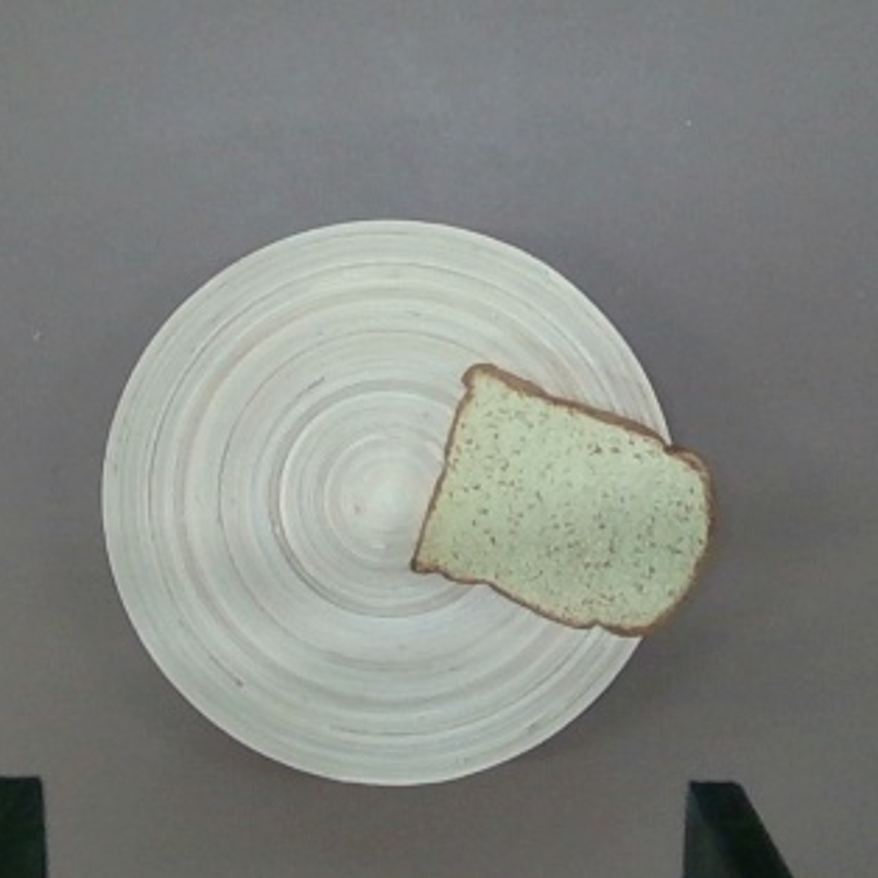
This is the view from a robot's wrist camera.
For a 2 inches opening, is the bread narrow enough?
No

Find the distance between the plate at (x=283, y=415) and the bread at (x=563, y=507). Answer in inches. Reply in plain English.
Measured point to point, the plate at (x=283, y=415) and the bread at (x=563, y=507) are 6.2 inches apart.

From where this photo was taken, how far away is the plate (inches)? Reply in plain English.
Seen from the camera, the plate lies at a depth of 23.2 inches.

